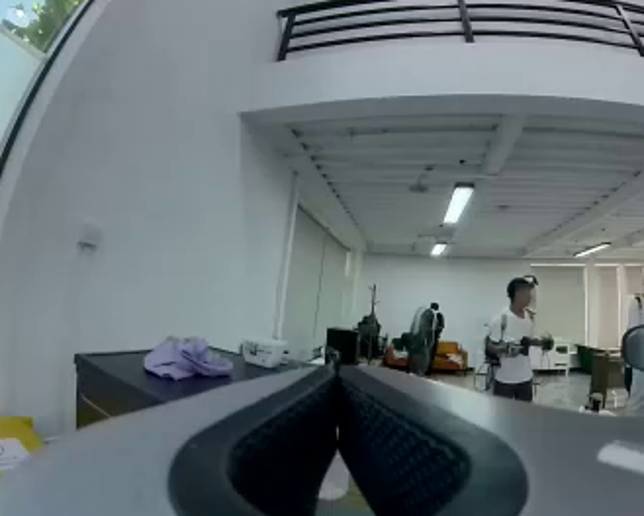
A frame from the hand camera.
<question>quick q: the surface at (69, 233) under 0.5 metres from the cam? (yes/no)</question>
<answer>no</answer>
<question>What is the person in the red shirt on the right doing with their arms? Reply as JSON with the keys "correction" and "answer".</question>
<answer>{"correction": "The person's shirt is white, not red.", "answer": "Their arms are bent and held in front of the body."}</answer>
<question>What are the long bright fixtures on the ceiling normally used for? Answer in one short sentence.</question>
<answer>They are used to light up the room.</answer>
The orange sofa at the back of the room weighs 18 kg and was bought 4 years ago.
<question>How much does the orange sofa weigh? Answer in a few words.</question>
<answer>18 kg</answer>
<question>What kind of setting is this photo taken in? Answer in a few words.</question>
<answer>A large indoor room with an upper level</answer>
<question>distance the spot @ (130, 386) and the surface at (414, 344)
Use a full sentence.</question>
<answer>A string stretched from the spot @ (130, 386) to the surface at (414, 344) would measure 2.7 metres.</answer>
